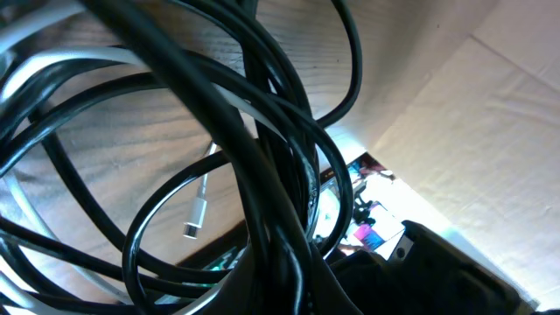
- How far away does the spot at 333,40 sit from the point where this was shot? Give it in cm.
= 20.0
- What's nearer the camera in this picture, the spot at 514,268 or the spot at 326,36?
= spot at 326,36
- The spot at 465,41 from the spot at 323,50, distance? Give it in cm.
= 70.2
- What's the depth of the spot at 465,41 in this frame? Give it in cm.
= 70.7
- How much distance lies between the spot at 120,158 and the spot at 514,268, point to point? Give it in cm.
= 99.7
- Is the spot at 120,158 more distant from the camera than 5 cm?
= Yes
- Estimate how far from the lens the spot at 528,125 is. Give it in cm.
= 67.5
